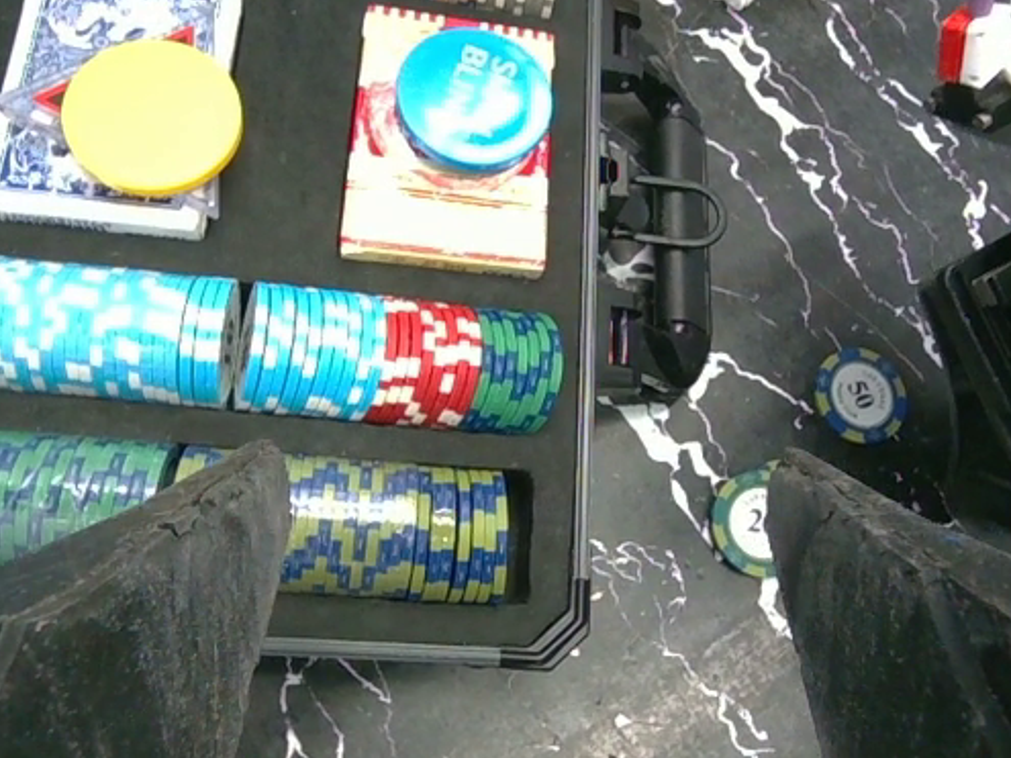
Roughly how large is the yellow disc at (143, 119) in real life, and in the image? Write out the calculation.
True size ≈ 5.0 cm
Endpoints: (62, 119), (242, 119)
Size in pixels = 242 − 62 = 180 px
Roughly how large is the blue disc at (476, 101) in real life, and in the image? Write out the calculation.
True size ≈ 4.9 cm
Endpoints: (397, 101), (552, 101)
Size in pixels = 552 − 397 = 155 px
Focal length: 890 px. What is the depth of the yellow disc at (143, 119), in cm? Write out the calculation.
Distance = focal length × true size / size in pixels = 890 × 5.0 / 180 = 24.7 cm
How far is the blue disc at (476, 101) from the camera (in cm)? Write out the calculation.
Distance = focal length × true size / size in pixels = 890 × 4.9 / 155 = 28.1 cm
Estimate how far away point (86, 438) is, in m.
0.245
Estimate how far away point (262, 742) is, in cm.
28.2
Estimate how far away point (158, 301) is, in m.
0.248
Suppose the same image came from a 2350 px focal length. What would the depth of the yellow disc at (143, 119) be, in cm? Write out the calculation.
Distance = focal length × true size / size in pixels = 2350 × 5.0 / 180 = 65.3 cm
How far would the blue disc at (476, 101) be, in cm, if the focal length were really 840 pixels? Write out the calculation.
Distance = focal length × true size / size in pixels = 840 × 4.9 / 155 = 26.6 cm
